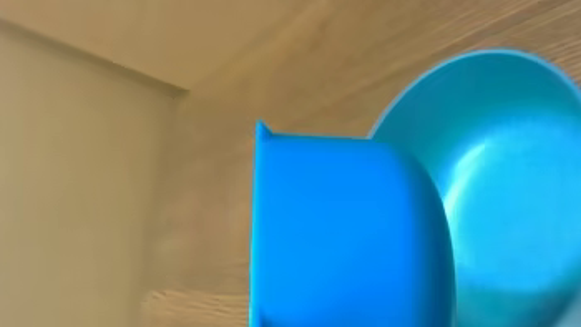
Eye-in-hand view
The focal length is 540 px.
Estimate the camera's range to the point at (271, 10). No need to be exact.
71 centimeters

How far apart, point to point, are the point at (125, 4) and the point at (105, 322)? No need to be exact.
52 centimeters

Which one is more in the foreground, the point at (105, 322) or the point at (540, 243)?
The point at (540, 243)

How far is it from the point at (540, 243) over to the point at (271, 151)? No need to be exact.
23 centimeters

